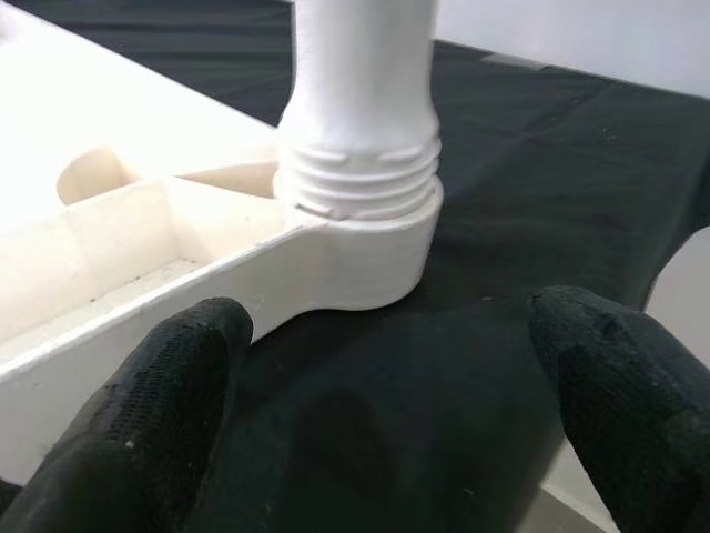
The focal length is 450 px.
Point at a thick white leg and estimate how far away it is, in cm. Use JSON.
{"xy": [358, 139], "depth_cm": 14.9}
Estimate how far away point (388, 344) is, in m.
0.17
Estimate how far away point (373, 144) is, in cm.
15.1
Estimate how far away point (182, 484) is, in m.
0.07
